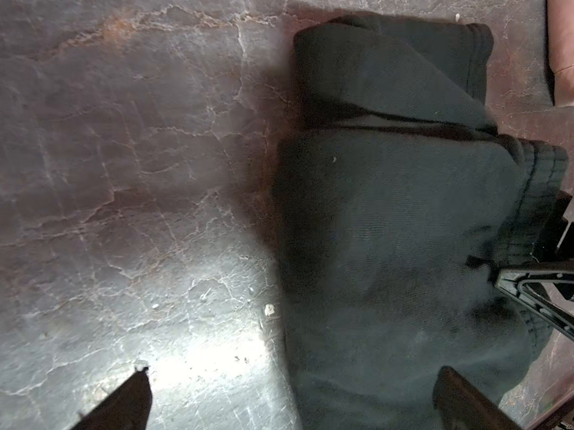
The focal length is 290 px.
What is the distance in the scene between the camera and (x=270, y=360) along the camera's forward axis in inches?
7.30

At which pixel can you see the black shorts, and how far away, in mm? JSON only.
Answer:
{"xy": [397, 233], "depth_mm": 155}

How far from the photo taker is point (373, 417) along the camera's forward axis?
183 millimetres

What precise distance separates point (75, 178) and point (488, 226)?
0.238 meters

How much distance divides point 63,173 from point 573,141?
548mm

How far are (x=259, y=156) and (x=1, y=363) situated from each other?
152 millimetres

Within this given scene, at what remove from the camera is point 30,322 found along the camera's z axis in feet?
0.430

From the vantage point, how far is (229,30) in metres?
0.166

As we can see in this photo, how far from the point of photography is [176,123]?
0.511 ft

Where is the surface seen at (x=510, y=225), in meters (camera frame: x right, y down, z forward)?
(0.156, 0.007, 0.196)

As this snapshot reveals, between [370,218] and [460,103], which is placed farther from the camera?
[460,103]

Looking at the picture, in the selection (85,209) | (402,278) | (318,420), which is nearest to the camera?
(85,209)

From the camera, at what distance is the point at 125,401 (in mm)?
81

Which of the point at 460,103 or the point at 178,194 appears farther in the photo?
the point at 460,103

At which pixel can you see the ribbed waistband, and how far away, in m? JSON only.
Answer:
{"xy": [538, 189], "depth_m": 0.195}

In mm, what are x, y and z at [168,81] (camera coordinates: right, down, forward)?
(-62, -65, 153)

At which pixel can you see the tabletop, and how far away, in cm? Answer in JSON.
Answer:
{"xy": [64, 189], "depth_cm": 13.5}

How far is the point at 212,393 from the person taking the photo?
16.9 centimetres

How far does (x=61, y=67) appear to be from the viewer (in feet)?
0.438

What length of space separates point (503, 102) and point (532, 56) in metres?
0.079
